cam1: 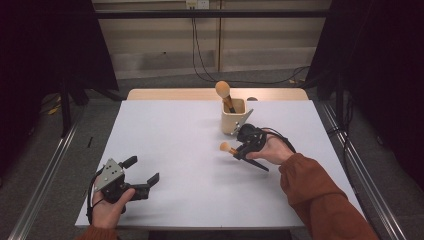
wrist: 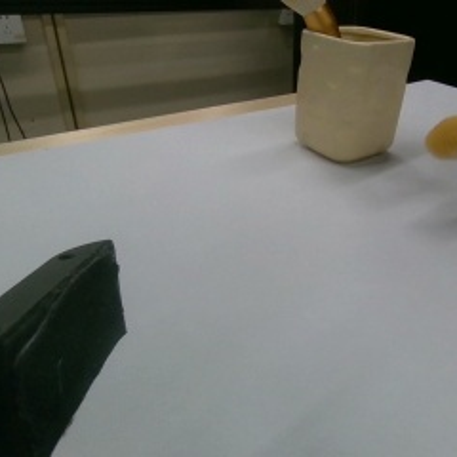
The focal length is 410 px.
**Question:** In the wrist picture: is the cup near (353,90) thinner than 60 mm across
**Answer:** No

